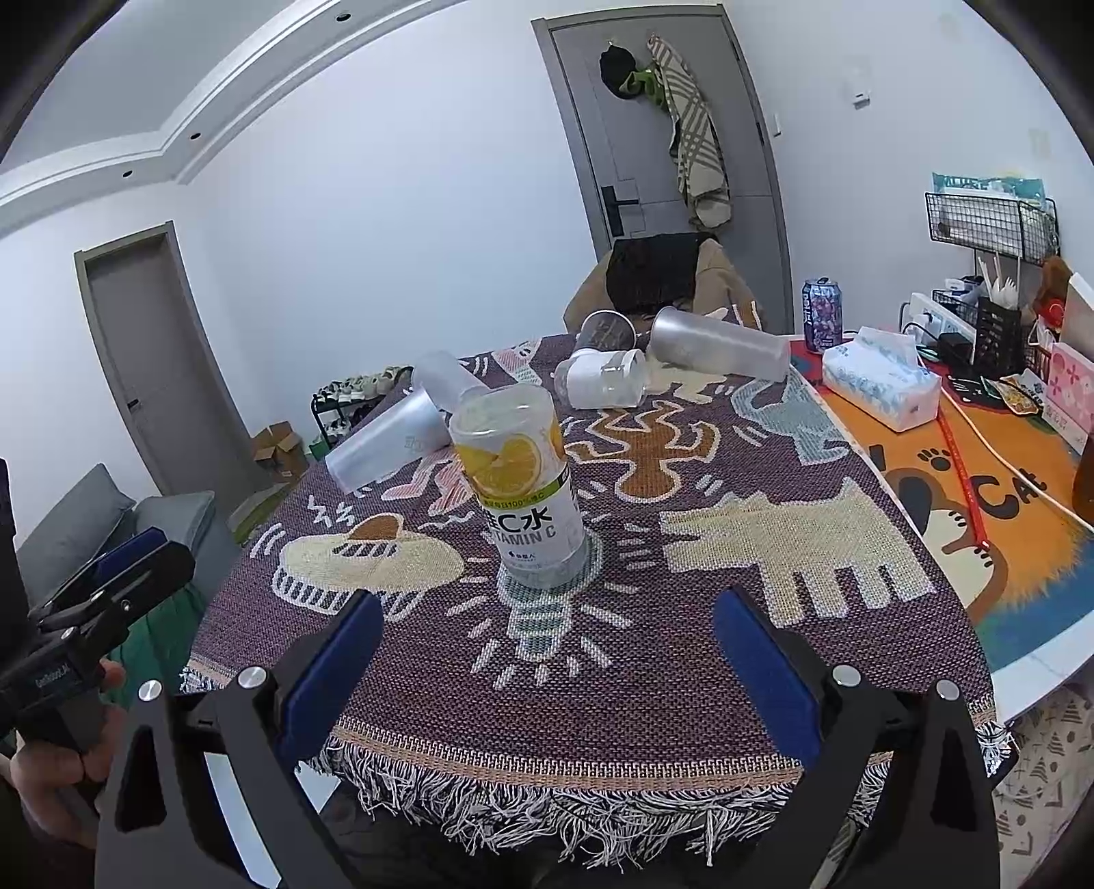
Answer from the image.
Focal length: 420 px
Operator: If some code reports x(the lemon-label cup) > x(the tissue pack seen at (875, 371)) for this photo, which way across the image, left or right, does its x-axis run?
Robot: left
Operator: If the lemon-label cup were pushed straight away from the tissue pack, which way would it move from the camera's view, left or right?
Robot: left
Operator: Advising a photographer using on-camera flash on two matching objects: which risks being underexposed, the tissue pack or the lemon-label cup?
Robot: the tissue pack
